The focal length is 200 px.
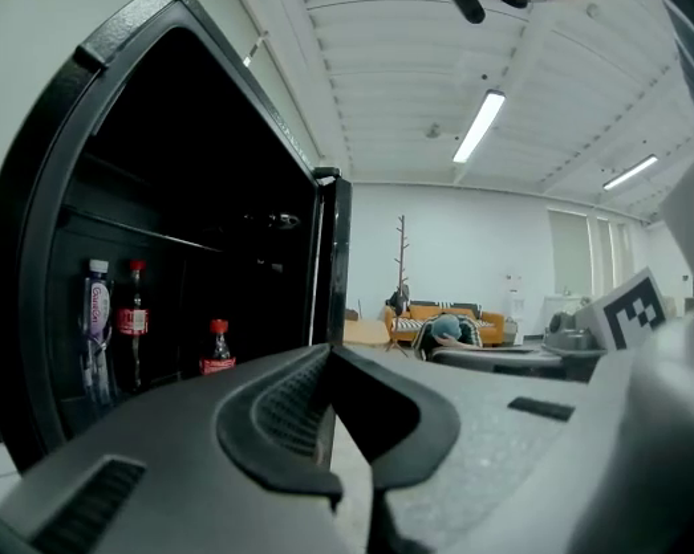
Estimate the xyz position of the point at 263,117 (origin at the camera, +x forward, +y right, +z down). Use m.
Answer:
(0.168, -0.091, -0.177)

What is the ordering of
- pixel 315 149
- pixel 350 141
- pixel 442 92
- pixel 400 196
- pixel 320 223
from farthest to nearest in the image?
pixel 400 196
pixel 350 141
pixel 315 149
pixel 442 92
pixel 320 223

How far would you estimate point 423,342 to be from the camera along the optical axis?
5.936ft

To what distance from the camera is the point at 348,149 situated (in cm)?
281.3

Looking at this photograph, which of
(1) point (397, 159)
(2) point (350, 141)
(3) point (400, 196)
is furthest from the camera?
(3) point (400, 196)

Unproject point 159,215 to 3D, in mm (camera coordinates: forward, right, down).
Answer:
(304, -393, -119)

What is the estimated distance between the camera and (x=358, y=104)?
186.9 centimetres

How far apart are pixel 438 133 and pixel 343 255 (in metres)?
2.416

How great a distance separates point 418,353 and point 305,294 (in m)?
1.836

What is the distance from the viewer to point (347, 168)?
3.223 meters

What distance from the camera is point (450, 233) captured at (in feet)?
10.978

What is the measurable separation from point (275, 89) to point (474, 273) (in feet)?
12.570

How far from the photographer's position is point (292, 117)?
1548 millimetres

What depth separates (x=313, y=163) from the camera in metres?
2.327

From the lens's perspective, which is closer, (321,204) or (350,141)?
(321,204)

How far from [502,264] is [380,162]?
2.873 meters

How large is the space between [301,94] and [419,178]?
2618mm

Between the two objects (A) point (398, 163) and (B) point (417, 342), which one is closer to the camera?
(B) point (417, 342)

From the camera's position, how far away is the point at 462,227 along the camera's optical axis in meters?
3.320

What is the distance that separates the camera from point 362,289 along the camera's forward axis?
3479 millimetres

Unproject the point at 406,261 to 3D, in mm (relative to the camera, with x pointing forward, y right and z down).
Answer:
(3427, 1041, -253)

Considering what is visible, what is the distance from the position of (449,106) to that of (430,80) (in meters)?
0.467
